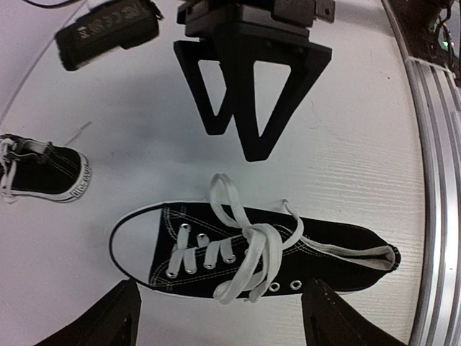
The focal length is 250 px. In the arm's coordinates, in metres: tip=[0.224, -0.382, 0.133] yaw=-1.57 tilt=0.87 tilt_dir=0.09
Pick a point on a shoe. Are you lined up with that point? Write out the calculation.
Shoe: at (225, 254)
Going straight down, the gripper lands at: (235, 285)
Gap right in the picture: about -0.009 m
Gap up in the picture: about 0.023 m
Picture right, in the arm's axes = (cos(yaw), sin(yaw)) = (cos(-1.57), sin(-1.57)) = (0.001, -1.000)
Picture up, in the arm's axes = (-sin(yaw), cos(yaw)) = (1.000, 0.001)
Move = gap right * picture right + gap up * picture up = -0.009 * (0.001, -1.000) + 0.023 * (1.000, 0.001) = (0.023, 0.009) m
Target = tip + move = (0.224, -0.382) + (0.023, 0.009) = (0.247, -0.373) m
Distance to move = sqrt(0.023^2 + 0.009^2) = 0.025 m
Lined up (within 0.02 m)? 0.025 >= 0.02, so no
